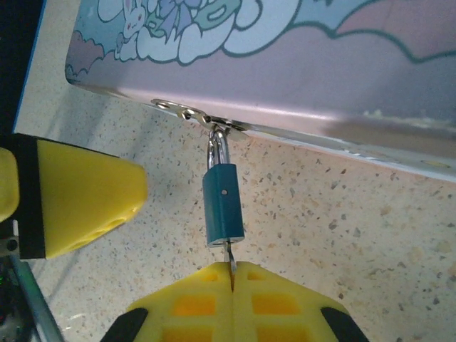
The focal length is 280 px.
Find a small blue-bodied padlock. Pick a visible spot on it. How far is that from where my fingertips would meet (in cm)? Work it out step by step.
Where the fingertips would meet: pixel (233, 277), depth ≈ 9.3 cm
Small blue-bodied padlock: pixel (221, 185), depth ≈ 9.0 cm
Ahead = object depth - fingertip depth = 9.0 - 9.3 = -0.3 cm
Right of the fingertips ≈ -0.4 cm
Down from the fingertips ≈ -3.1 cm
Distance = √(ahead² + right² + down²) = √((-0.3)² + (-0.4)² + (-3.1)²) = 3.1 cm
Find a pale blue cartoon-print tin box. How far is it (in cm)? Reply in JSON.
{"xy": [235, 46], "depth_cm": 6.1}
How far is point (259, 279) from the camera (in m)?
0.08
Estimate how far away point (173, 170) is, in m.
0.19
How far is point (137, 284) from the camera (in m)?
0.20
